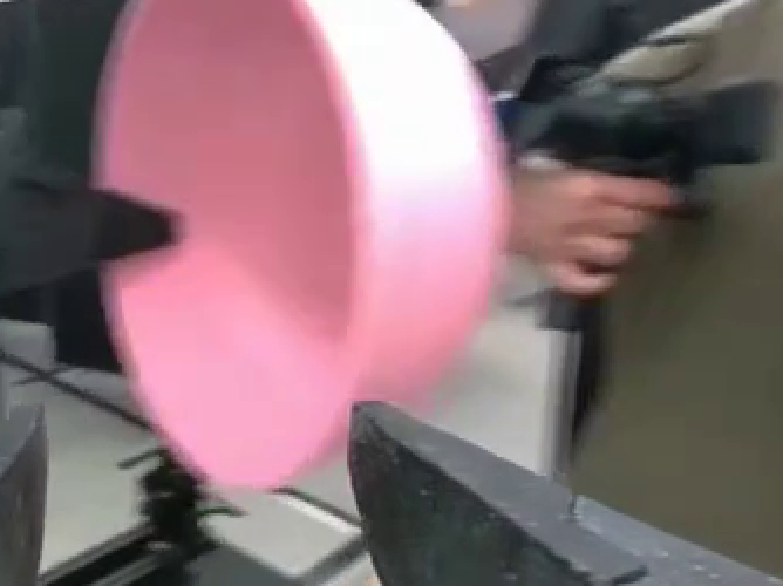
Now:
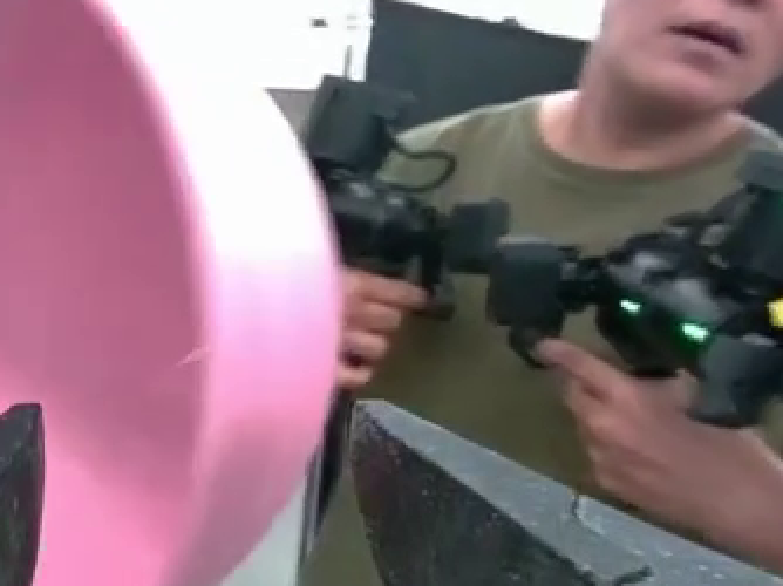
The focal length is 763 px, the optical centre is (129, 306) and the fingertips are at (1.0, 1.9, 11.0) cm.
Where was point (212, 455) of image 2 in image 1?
[366, 360]
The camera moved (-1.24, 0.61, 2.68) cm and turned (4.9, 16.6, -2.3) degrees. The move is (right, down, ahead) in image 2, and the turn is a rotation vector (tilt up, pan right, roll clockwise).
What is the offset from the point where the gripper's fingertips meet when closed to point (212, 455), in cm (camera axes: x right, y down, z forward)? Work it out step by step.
Match in image 1: (366, 360)
Lens distortion: small
With the camera's turn undone = (366, 360) rotated by (-4.9, -16.6, 2.3) degrees = (135, 427)
Shift in x = 135 - 212 = -77 px
Pixels from centre = 135 - 129 = 6 px
Depth = (focal length * move right - pixels from centre * move ahead) / shift = (763 * (-1.24) - 6 * 2.68) / (-77) = (-946.12 - 16.08) / (-77) = -962.2 / (-77) = 12.5 cm
Right of the camera = (x - centre x) * depth / focal length = (212 - 129) * 12.5 / 763 = 1.4 cm
Down from the camera = (y - centre y) * depth / focal length = (455 - 306) * 12.5 / 763 = 2.4 cm
Offset = (right, down, depth) - fingertips = (1.4, 2.4, 12.5) - (1.0, 1.9, 11.0) = (0.4, 0.5, 1.5) cm
Would closing now pinch that exact spot? maybe
